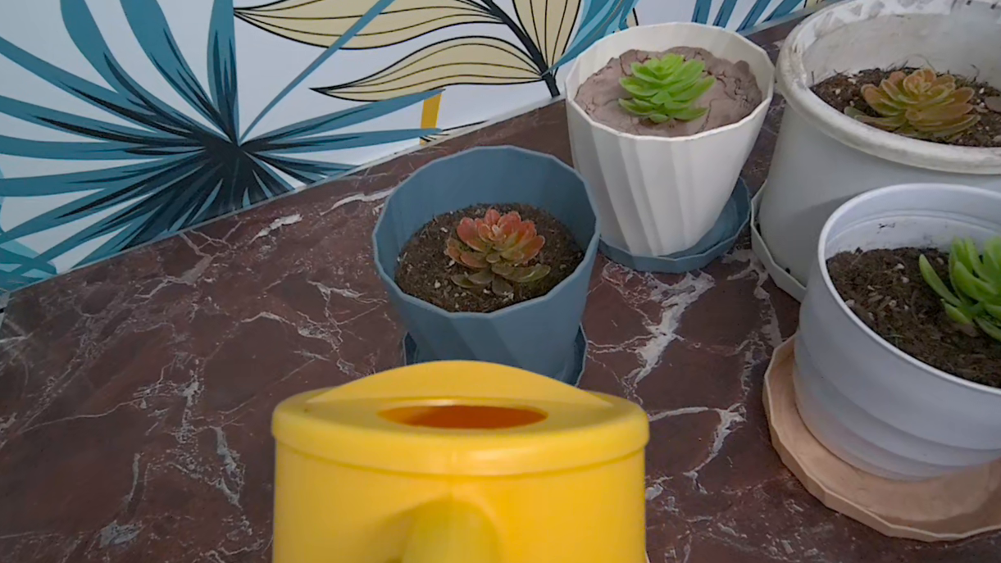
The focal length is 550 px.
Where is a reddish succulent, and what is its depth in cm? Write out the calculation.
Pixel: (495, 243)
Opposite edges: (453, 262), (545, 242)
Size in pixels = sqrt((545 - 453)**2 + (262 - 242)**2) = 94 px
True size ~ 5.9 cm
Distance from the camera = focal length * true size / size in pixels = 550 * 5.9 / 94 = 34.5 cm
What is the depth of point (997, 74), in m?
0.359
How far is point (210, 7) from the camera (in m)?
0.476
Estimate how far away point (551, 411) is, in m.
0.147
